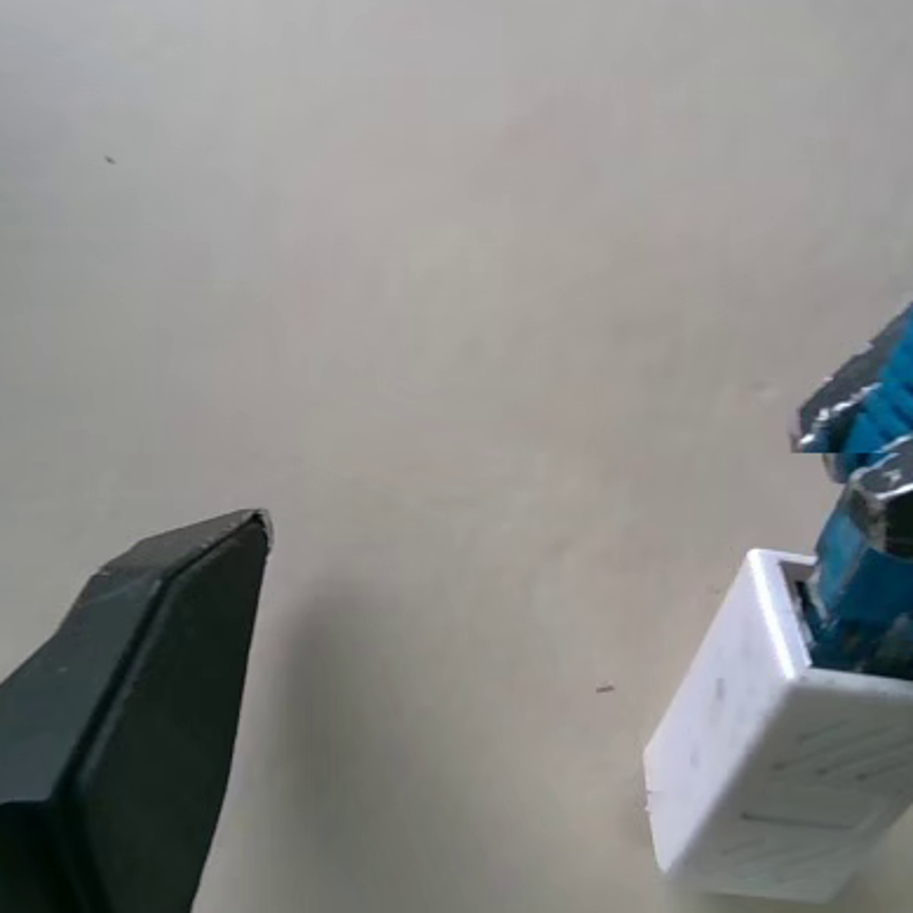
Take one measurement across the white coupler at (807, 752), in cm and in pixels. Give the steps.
Real size ≈ 2.4 cm
Opposite edges: (680, 686), (909, 805)
Size in the image = √((909 - 680)² + (805 - 686)²) = 258 px
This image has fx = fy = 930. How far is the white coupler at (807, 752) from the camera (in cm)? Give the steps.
Depth = focal length · real size / size in the image = 930 · 2.4 / 258 = 8.7 cm
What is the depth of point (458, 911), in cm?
9.6
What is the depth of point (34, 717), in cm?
6.3
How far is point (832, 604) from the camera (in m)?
0.077
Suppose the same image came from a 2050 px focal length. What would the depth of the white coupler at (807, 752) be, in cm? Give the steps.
Depth = focal length · real size / size in the image = 2050 · 2.4 / 258 = 19.1 cm
